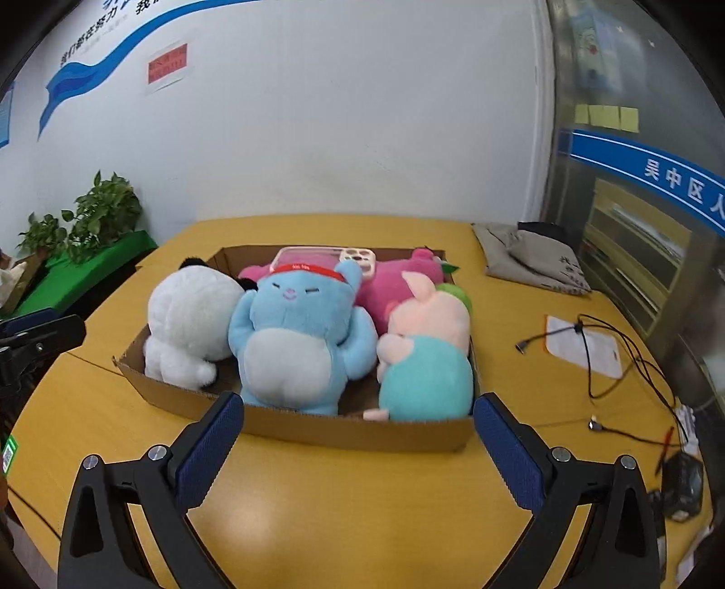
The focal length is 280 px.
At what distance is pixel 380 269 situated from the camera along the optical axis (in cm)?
38.5

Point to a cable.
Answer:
[592, 362]

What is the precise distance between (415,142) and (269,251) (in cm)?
62.9

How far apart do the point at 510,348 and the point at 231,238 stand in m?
0.842

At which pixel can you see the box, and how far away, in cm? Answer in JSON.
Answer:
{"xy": [316, 426], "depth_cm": 25.6}

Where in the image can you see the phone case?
(326,258)

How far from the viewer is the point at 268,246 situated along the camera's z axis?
1.700 ft

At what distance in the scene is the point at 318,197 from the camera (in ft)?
3.070

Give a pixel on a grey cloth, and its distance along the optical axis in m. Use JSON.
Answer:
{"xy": [529, 258], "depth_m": 0.596}

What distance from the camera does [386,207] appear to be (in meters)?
0.938

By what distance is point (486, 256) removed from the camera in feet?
2.097

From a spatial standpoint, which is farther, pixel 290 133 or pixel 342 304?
pixel 290 133

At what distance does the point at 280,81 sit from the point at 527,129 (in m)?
0.859

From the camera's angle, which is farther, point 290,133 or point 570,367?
point 290,133

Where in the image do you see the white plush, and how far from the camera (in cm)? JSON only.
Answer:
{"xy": [190, 317], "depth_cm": 30.4}

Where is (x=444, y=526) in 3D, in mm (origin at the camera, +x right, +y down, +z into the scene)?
(88, 216, 215)

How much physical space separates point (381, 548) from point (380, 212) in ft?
3.138

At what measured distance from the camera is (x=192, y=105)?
70.7 cm

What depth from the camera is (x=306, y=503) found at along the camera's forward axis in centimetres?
24.1

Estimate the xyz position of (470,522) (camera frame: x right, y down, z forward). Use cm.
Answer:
(11.7, 21.6, 21.4)

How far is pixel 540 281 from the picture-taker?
573mm

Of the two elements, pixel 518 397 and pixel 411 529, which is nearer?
pixel 411 529
